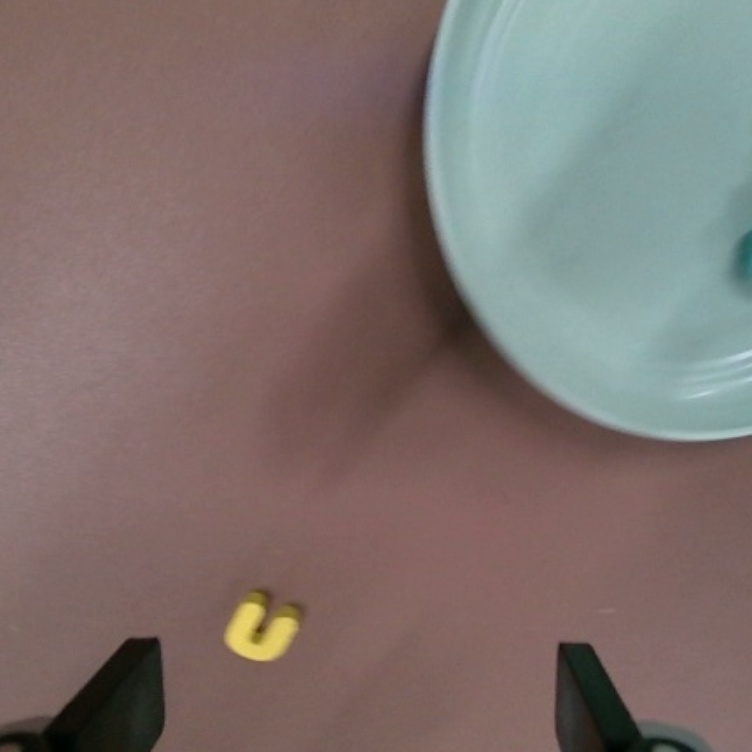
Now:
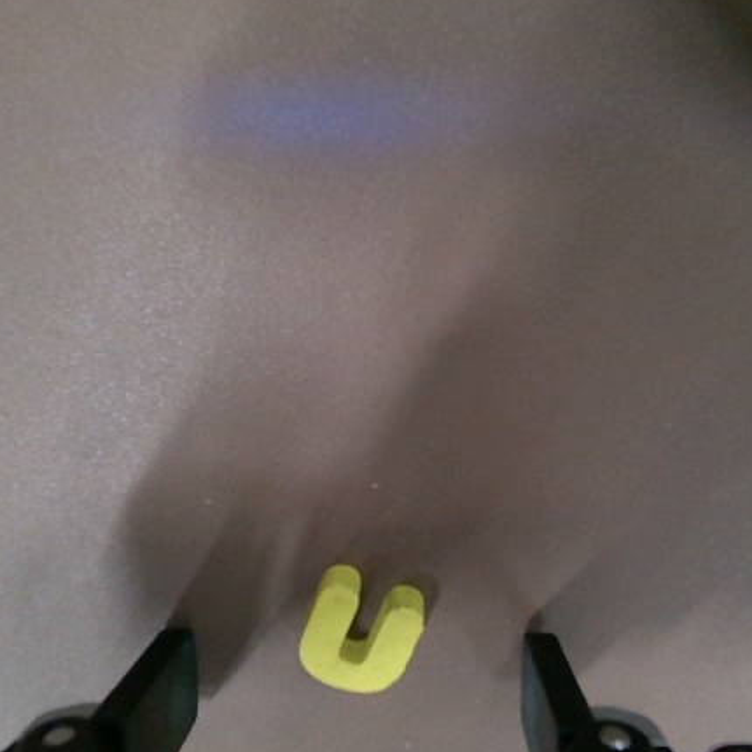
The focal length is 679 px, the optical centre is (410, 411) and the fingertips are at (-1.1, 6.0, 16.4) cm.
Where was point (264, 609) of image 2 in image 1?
[203, 610]
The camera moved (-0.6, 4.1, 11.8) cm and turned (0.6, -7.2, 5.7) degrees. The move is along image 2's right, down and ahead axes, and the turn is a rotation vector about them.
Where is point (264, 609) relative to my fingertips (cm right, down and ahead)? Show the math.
Same point in image 1: (203, 610)
Lens distortion: small
Corrected for the turn = (203, 610) rotated by (-0.6, 7.2, -5.7) degrees = (313, 627)
Parallax in x = 313 - 264 = 49 px
Pixels from centre = 313 - 410 = -97 px
Depth = (focal length · move right - pixels from centre · move ahead) / parallax = (679 · (-0.6) - (-97) · 11.8) / 49 = (-407.4 - (-1144.6)) / 49 = 737.2 / 49 = 15.0 cm
Right of the camera = (x - centre x) · depth / focal length = (264 - 410) · 15.0 / 679 = -3.2 cm
Down from the camera = (y - centre y) · depth / focal length = (609 - 411) · 15.0 / 679 = 4.4 cm
Offset = (right, down, depth) - fingertips = (-3.2, 4.4, 15.0) - (-1.1, 6.0, 16.4) = (-2.1, -1.6, -1.4) cm
Between the fingers? maybe
